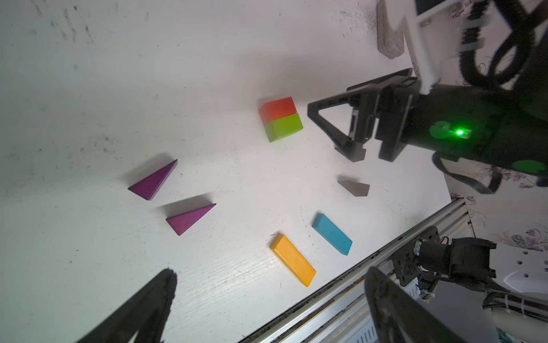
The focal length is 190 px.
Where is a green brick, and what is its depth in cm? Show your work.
Location: (284, 126)
Endpoints: (266, 133), (300, 120)
Apparent span = √((300 - 266)² + (133 - 120)²) = 36 px
Real span ≈ 6.5 cm
Depth = focal length × real span / apparent span = 190 × 6.5 / 36 = 34.3 cm
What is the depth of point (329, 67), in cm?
44.7
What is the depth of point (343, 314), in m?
0.369
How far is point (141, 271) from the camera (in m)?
0.244
